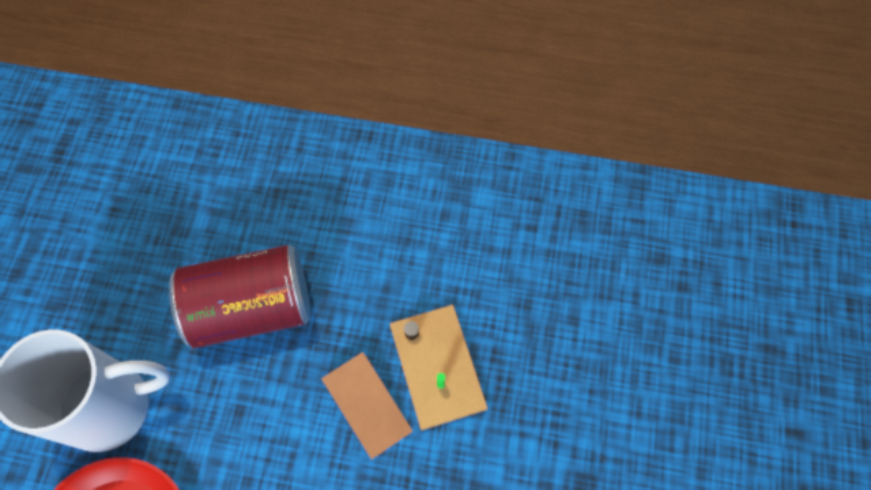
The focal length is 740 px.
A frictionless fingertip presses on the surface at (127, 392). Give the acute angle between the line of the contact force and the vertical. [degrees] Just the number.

90

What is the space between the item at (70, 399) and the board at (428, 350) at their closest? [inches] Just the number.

7.8

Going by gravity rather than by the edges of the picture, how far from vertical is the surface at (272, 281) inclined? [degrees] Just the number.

80

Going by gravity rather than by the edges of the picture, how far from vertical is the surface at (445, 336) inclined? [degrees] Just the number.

90

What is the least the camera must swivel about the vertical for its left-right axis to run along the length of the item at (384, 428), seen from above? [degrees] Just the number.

56

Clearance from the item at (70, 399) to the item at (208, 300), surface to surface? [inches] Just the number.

1.1

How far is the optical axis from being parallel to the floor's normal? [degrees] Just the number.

23

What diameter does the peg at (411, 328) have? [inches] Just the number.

0.5

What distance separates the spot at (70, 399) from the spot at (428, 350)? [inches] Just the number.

12.9

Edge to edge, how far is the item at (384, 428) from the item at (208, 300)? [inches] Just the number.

1.9

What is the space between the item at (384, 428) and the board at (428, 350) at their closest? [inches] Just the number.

0.3

